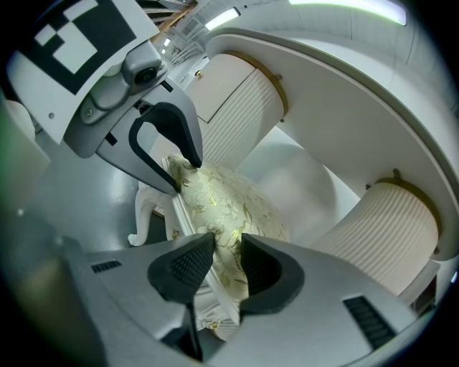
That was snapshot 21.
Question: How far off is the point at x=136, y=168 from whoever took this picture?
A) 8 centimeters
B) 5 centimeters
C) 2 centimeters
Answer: A

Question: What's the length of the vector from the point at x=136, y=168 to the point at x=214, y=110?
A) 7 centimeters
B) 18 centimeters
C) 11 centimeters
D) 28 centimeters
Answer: D

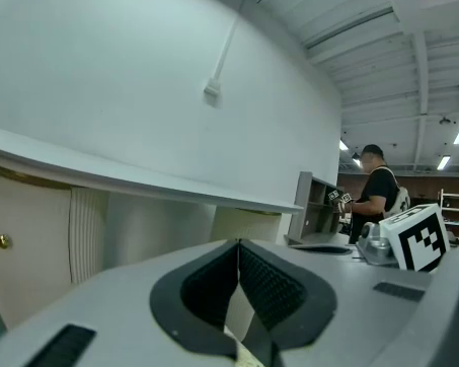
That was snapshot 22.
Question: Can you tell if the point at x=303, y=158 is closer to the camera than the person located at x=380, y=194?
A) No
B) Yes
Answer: A

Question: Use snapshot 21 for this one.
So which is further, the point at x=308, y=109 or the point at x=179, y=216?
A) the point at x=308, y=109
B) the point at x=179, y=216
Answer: A

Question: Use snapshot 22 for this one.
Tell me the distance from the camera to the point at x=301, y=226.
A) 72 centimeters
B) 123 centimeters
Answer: B

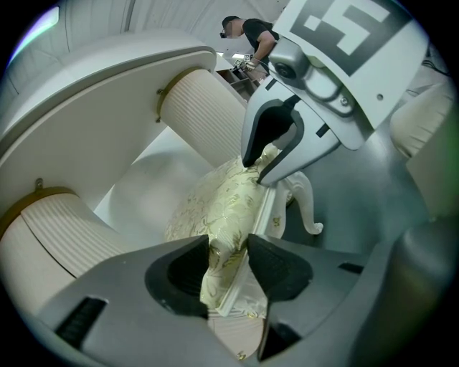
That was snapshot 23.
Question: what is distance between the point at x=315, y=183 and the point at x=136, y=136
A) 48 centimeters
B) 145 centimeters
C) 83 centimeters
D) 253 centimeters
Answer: C

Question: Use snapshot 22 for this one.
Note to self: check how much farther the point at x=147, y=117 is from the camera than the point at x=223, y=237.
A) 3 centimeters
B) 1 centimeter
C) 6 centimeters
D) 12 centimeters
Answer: D

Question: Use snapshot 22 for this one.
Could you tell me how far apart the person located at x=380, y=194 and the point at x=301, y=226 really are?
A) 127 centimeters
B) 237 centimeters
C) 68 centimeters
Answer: C

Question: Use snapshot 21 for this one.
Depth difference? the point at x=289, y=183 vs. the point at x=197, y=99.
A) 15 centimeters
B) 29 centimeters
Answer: B

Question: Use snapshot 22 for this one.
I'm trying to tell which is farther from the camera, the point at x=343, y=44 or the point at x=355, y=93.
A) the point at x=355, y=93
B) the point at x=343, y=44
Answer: A

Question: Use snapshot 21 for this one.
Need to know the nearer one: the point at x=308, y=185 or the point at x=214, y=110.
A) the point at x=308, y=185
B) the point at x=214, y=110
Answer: B

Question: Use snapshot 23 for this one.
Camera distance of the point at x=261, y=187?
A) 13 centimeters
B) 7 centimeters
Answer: A

